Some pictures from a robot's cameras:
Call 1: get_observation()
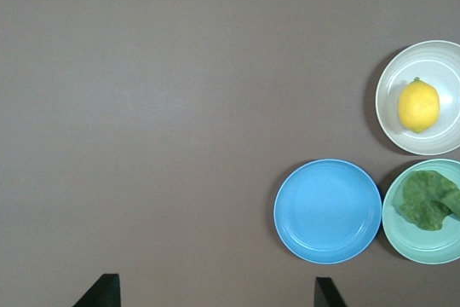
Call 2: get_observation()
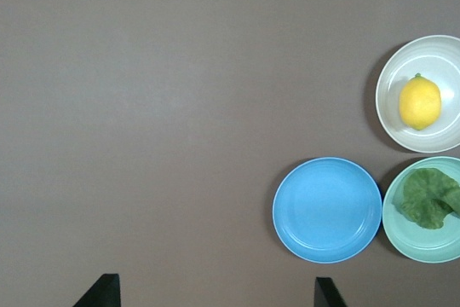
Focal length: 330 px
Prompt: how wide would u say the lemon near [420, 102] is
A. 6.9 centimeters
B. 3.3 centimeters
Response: A. 6.9 centimeters

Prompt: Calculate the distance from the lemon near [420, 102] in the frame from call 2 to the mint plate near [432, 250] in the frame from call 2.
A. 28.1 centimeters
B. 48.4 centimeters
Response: A. 28.1 centimeters

